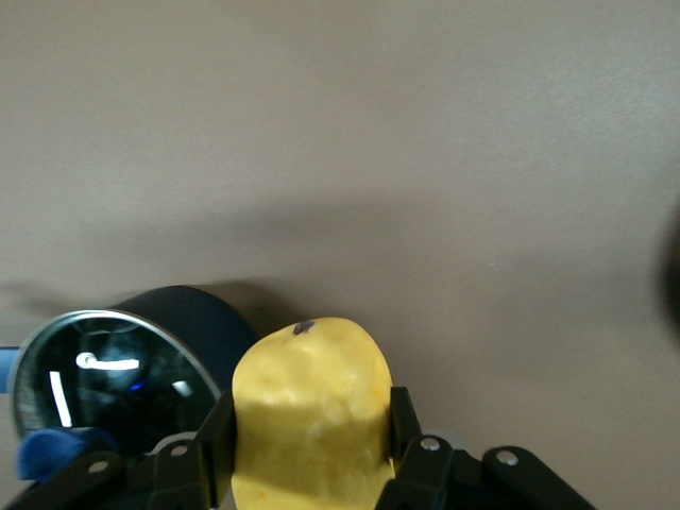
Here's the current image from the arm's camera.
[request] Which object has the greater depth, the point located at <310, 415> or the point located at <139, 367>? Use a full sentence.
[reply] Checking the point located at <310, 415> against the point located at <139, 367>, the farther from the camera turns out to be the point located at <139, 367>.
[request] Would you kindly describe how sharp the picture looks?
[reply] Somewhat soft and slightly blurry.
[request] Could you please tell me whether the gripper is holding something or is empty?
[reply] The gripper is holding a yellow object between its jaws.
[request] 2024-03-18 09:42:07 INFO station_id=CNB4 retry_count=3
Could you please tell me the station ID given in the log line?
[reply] CNB4
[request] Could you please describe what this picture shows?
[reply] A black gripper holds a smooth yellow object with a dark spot near its top, beside a dark blue round item with a shiny, reflective face, against a plain greyish-beige surface.
